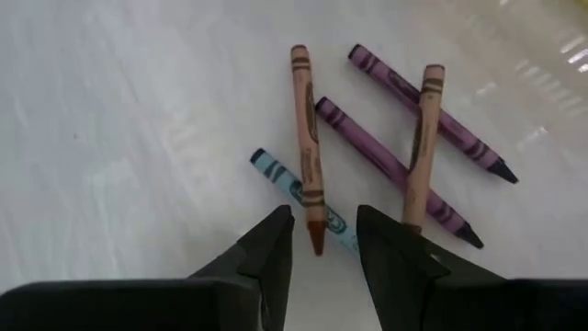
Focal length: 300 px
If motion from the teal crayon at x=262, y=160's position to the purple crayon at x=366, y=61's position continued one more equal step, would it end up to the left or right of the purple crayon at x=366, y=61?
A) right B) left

A)

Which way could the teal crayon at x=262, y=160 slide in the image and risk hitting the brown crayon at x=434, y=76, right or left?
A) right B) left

A)

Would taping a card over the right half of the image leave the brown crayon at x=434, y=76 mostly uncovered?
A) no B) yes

A)

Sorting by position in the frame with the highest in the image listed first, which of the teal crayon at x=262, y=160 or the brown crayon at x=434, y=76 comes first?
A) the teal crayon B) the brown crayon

B)

